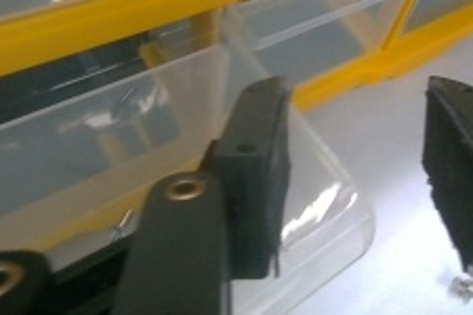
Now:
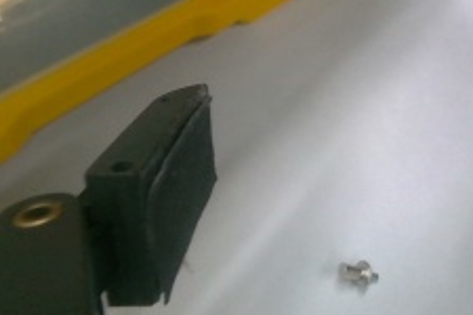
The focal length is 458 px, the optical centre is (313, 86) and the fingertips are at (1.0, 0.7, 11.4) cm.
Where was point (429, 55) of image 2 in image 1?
out of view
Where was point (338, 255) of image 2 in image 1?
[452, 270]
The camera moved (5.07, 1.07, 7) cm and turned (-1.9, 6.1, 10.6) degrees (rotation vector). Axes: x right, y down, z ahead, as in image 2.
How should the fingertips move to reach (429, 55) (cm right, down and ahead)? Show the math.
Match in image 1: out of view, so can't triangulate
Depth ≈ 24.8 cm
Right of the camera = (x - centre x) · depth / focal length = (429 - 313) · 24.8 / 458 = 6.3 cm
Down from the camera = (y - centre y) · depth / focal length = (55 - 86) · 24.8 / 458 = -1.7 cm
From the fingertips = (right, down, depth) - fingertips = (6.3, -1.7, 24.8) - (1.0, 0.7, 11.4) = (5.3, -2.4, 13.4) cm
Between the fingers? no
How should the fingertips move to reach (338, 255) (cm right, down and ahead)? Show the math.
Match in image 1: (452, 270)
Lens distortion: small
Corrected for the turn = (452, 270) rotated by (1.9, -6.1, -10.6) degrees = (428, 225)
Shift in x = 428 - 338 = 90 px
Pixels from centre = 428 - 313 = 115 px
Depth = (focal length · move right - pixels from centre · move ahead) / shift = (458 · 5.07 - 115 · 7) / 90 = (2322.06 - 805) / 90 = 1517.06 / 90 = 16.9 cm
Right of the camera = (x - centre x) · depth / focal length = (338 - 313) · 16.9 / 458 = 0.9 cm
Down from the camera = (y - centre y) · depth / focal length = (255 - 86) · 16.9 / 458 = 6.2 cm
From the fingertips = (right, down, depth) - fingertips = (0.9, 6.2, 16.9) - (1.0, 0.7, 11.4) = (-0.1, 5.5, 5.5) cm
Between the fingers? no
